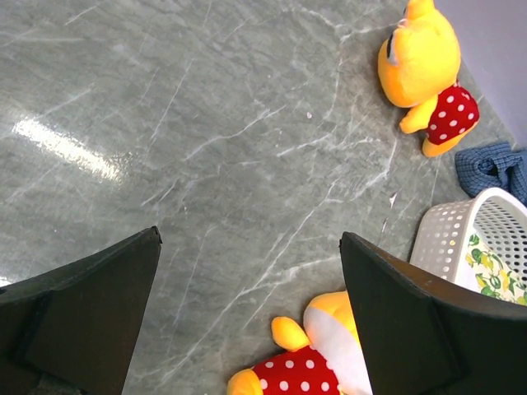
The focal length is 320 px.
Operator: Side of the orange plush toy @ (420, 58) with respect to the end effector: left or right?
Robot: Right
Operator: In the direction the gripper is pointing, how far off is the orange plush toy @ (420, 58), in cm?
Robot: Approx. 27.7cm
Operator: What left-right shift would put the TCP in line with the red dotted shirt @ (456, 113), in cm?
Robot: Right: 25.2cm
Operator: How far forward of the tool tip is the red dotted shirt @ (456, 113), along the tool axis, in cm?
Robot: Approx. 27.0cm
